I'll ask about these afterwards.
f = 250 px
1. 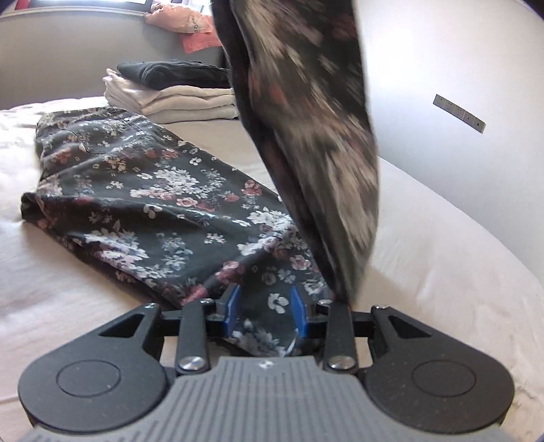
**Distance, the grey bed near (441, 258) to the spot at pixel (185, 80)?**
About 64.5 centimetres.

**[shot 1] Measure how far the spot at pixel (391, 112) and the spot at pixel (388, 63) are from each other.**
About 42.1 centimetres.

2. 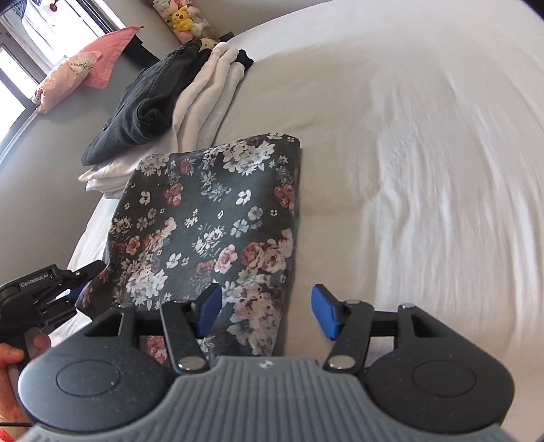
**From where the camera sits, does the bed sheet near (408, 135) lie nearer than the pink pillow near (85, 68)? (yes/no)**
Yes.

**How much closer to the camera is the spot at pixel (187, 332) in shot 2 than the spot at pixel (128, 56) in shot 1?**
103.6 centimetres.

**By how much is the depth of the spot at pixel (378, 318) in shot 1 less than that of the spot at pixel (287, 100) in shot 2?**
26.5 centimetres.

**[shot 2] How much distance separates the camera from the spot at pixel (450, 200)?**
About 16.6 centimetres.

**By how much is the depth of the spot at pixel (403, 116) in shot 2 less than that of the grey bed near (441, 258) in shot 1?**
14.3 centimetres.

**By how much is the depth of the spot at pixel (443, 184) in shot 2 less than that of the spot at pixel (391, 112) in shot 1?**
147.0 centimetres.

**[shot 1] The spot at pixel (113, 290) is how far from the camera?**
About 15.2 centimetres.

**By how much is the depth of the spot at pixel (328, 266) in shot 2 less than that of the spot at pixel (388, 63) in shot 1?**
133.2 centimetres.

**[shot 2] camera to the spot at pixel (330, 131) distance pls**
About 26.8 centimetres.

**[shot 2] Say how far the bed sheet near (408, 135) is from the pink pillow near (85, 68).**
About 147.5 centimetres.

